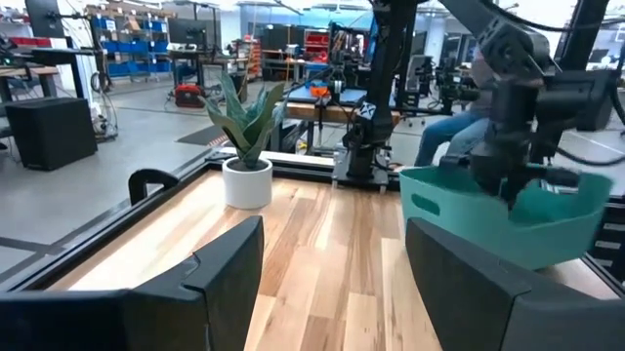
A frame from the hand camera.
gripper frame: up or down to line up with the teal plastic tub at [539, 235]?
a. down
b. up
a
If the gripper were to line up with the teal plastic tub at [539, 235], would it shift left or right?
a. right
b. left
a
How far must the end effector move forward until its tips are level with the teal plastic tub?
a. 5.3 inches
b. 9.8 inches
b
